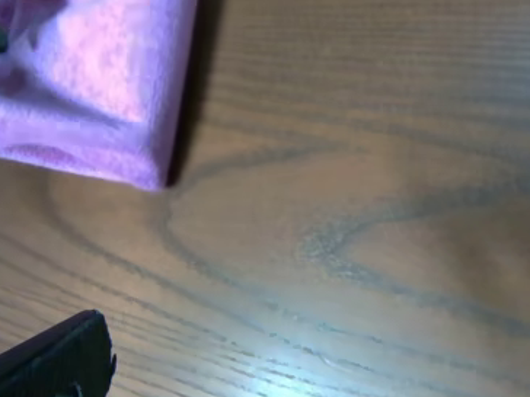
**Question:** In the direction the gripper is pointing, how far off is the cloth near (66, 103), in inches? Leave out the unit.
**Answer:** 6.6

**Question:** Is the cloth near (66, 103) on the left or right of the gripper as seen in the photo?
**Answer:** left

